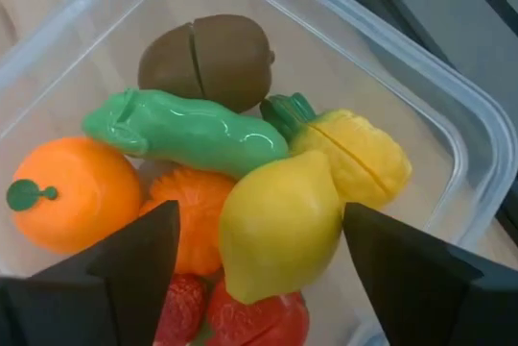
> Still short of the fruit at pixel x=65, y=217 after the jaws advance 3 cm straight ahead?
no
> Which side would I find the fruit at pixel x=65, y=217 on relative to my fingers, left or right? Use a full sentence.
Compared with the jaws, the fruit at pixel x=65, y=217 is off to the left.
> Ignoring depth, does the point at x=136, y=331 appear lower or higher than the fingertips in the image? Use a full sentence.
In the image, the point at x=136, y=331 appears lower than the fingertips.
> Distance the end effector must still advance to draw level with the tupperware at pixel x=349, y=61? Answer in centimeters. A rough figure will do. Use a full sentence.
In the pointing direction, the distance still to close between the jaws and the tupperware at pixel x=349, y=61 is 11 cm.
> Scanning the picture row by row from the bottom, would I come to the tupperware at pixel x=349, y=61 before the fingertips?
No.
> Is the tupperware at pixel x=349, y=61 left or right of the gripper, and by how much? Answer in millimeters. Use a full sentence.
Taken left-right from the claw, the tupperware at pixel x=349, y=61 is located 64 mm to the right.
